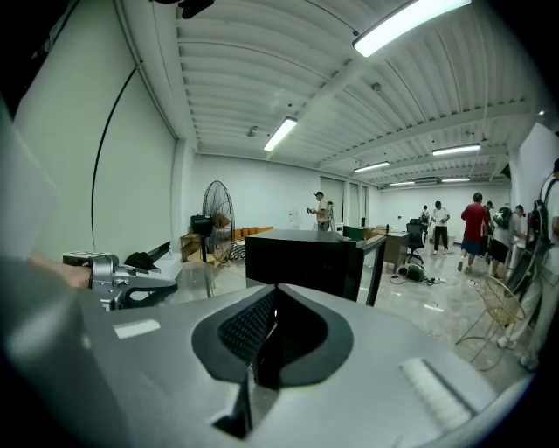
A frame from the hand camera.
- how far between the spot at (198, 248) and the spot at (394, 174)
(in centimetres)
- 766.6 centimetres
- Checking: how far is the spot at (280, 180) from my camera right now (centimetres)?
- 426.2 centimetres
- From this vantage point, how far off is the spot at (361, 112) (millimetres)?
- 1839 millimetres
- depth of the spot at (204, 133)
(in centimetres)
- 264.5 centimetres
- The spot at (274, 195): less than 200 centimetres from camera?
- no
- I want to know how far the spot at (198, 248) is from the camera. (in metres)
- 2.877 metres
